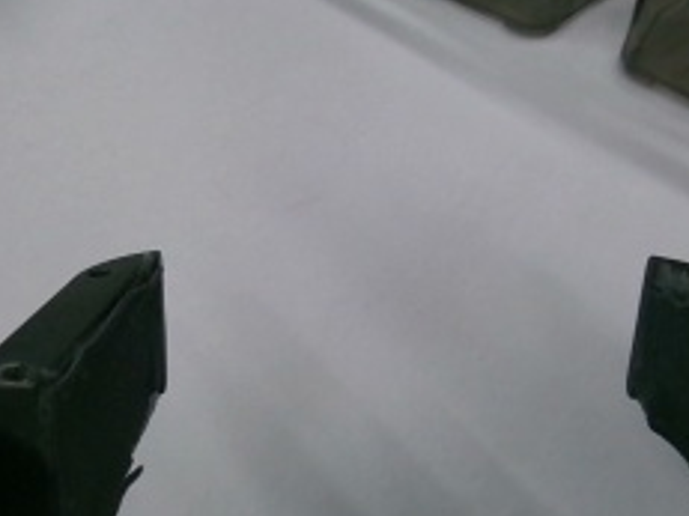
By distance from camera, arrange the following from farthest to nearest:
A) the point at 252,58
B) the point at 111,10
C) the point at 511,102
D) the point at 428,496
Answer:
1. the point at 111,10
2. the point at 252,58
3. the point at 511,102
4. the point at 428,496

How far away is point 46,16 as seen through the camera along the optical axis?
0.249 m

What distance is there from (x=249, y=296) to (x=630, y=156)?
0.111m

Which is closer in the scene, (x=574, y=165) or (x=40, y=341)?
(x=40, y=341)

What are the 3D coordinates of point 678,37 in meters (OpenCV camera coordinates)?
(0.092, -0.061, 0.179)

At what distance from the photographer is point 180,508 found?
13.0cm

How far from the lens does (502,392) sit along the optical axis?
0.458 feet

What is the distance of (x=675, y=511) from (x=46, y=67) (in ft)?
0.754

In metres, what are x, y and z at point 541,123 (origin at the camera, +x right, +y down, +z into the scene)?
(0.058, -0.039, 0.190)

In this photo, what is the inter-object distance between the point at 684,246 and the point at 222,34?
0.165 m

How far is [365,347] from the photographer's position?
14.9 cm

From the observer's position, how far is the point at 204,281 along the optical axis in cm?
16.4

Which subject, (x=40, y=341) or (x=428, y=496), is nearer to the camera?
(x=40, y=341)

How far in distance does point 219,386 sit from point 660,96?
0.152 m

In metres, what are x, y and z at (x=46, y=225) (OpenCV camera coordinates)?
(-0.084, -0.009, 0.180)

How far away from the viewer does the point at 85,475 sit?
7.0 centimetres

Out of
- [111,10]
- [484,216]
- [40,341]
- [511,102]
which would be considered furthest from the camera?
[111,10]

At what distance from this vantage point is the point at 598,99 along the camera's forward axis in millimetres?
194

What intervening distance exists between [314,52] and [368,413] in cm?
13.1

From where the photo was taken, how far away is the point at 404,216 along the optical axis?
0.564 ft

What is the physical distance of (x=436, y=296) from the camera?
155 mm

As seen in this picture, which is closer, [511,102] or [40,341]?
[40,341]

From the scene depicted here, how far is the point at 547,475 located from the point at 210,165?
0.122m
